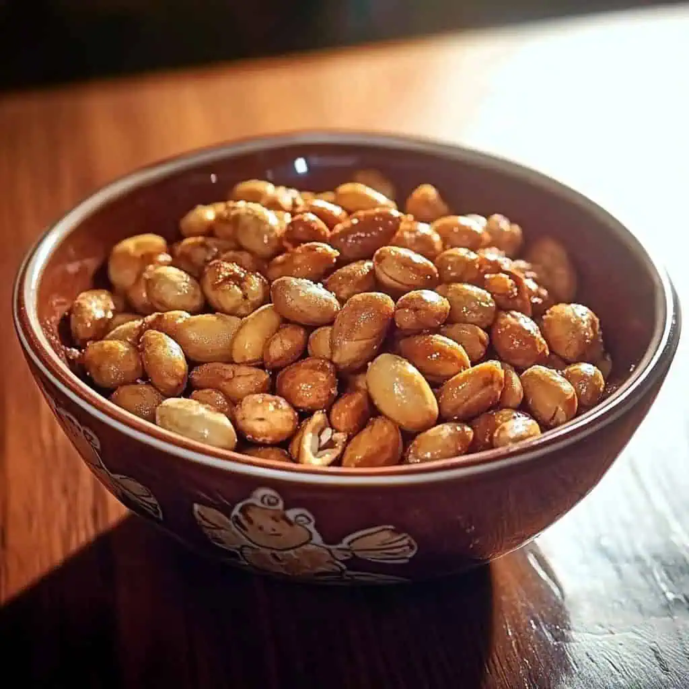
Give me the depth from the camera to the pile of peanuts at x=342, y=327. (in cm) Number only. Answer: 27.1
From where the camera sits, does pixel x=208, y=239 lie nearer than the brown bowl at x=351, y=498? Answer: No.
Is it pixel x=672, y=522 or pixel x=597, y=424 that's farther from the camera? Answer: pixel x=672, y=522
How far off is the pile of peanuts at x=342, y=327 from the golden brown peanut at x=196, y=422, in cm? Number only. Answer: 3.3
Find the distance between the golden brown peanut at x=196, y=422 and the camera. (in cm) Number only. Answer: 25.7
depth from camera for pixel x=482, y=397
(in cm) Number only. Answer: 26.3
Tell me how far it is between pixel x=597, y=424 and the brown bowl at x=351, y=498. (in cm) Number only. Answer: 4.3
